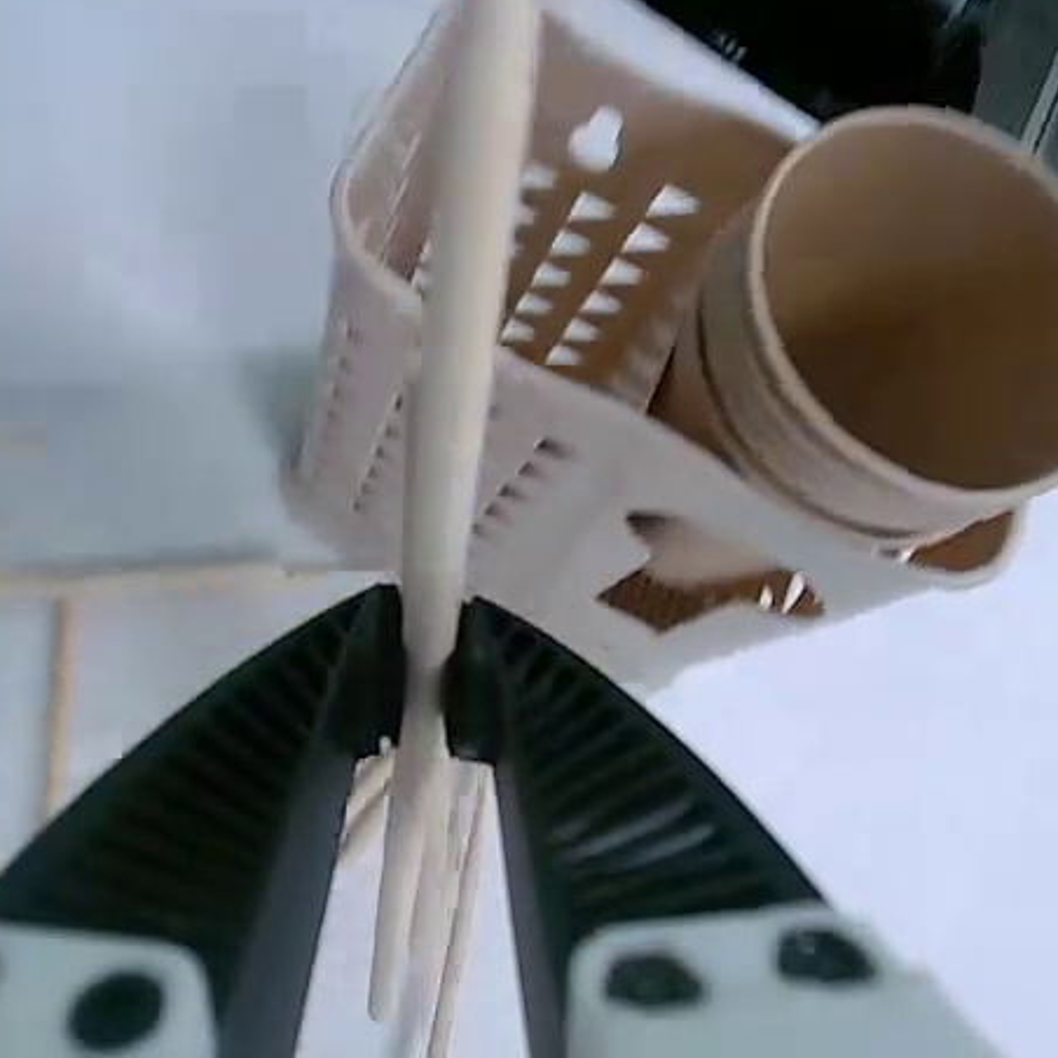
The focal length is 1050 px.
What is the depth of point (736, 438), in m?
0.195
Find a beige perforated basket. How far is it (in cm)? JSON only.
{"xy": [612, 232], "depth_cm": 26.0}
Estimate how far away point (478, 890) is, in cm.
31.2
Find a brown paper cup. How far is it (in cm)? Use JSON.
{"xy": [914, 361], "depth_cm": 23.3}
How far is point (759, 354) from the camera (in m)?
0.179
